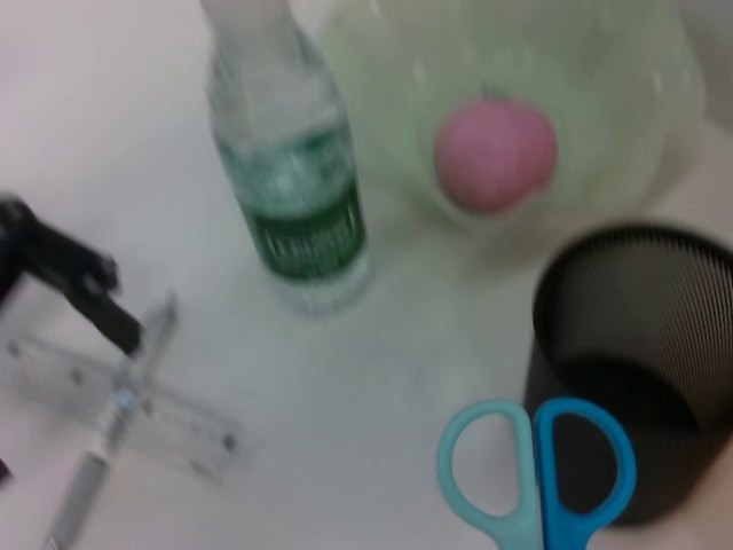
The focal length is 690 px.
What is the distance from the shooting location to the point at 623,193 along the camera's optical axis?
34.9cm

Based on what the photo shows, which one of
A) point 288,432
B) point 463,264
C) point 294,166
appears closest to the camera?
point 294,166

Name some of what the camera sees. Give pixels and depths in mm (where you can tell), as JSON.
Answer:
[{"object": "scissors", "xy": [537, 471]}, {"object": "pen holder", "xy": [643, 366], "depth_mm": 314}]

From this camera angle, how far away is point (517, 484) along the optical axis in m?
0.31

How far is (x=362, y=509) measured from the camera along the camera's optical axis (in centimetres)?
31.1

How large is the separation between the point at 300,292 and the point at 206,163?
134mm

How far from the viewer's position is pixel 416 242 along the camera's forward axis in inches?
15.36

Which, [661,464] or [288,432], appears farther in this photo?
[288,432]

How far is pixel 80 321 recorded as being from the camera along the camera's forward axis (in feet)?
1.26

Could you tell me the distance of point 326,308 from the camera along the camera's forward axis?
36.9 cm

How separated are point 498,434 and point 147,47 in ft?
1.25

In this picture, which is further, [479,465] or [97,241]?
[97,241]

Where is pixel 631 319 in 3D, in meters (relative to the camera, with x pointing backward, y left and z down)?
(-0.295, -0.109, 0.018)

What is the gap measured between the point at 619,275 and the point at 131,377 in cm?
23.7

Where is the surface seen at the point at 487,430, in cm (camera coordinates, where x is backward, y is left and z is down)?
(-32.5, -5.3, 7.2)

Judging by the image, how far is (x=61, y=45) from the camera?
20.65 inches

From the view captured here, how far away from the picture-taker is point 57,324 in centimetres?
38.4

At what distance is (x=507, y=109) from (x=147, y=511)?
0.26 meters
